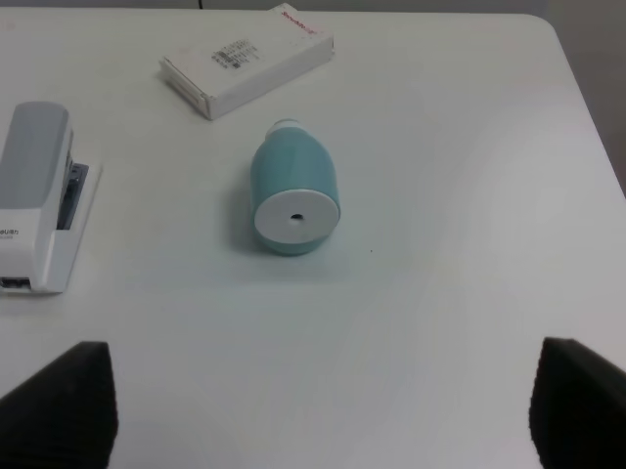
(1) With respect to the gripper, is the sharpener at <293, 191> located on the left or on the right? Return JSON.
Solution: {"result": "left"}
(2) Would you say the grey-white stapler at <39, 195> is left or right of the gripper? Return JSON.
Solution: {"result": "left"}
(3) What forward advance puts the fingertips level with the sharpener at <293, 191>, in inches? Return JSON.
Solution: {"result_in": 10.5}
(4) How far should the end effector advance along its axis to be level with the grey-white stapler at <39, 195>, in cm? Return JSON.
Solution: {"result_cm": 27.3}
